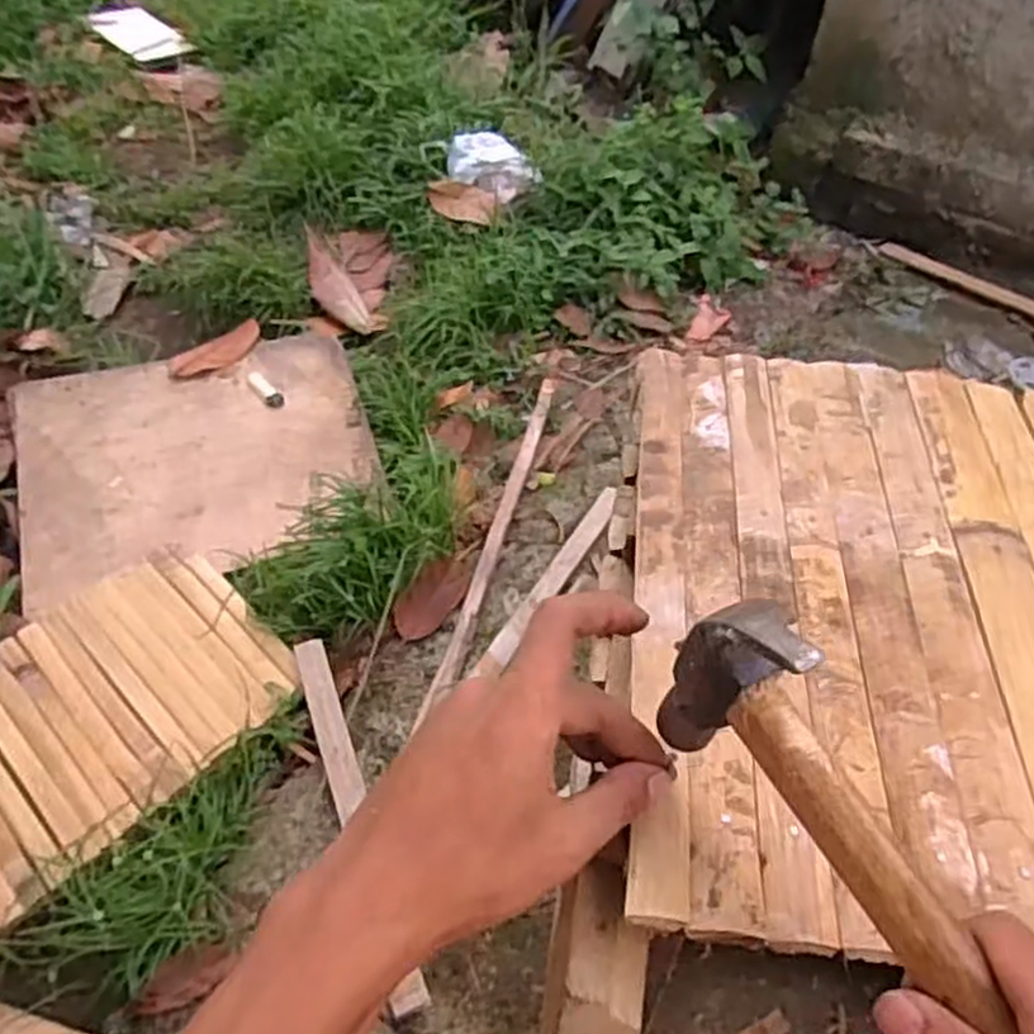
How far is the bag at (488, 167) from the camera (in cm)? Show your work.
Edge pixels: (451, 139), (541, 180)
Real size ≈ 17.7 cm
Apparent size = sqrt((541 - 451)^2 + (180 - 139)^2) = 99 px
Focal length ≈ 870 px
Distance = focal length * real size / apparent size = 870 * 17.7 / 99 = 155.5 cm
